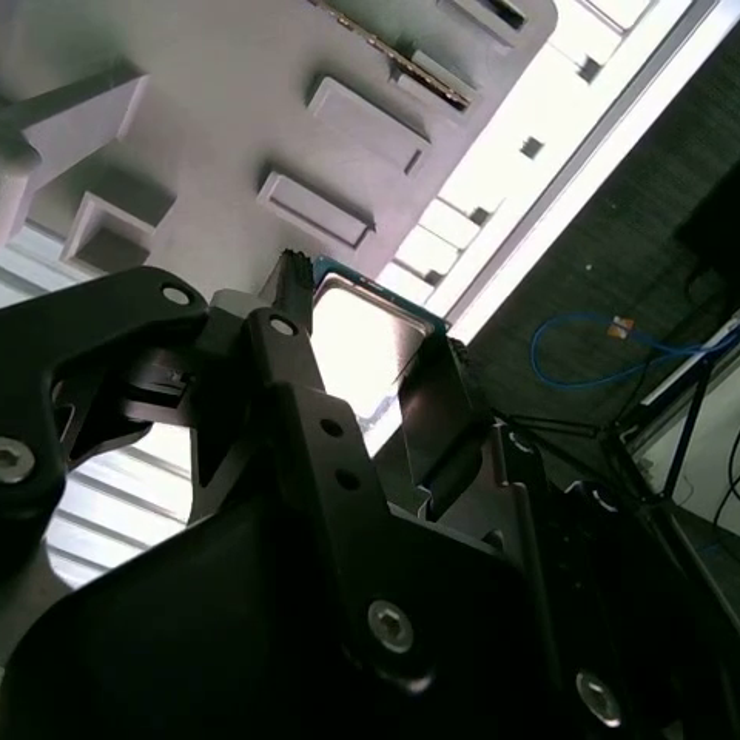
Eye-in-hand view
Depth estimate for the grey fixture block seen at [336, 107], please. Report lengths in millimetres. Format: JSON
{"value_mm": 267}
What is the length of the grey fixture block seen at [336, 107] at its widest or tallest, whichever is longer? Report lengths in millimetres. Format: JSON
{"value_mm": 55}
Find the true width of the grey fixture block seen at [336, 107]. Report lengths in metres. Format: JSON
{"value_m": 0.016}
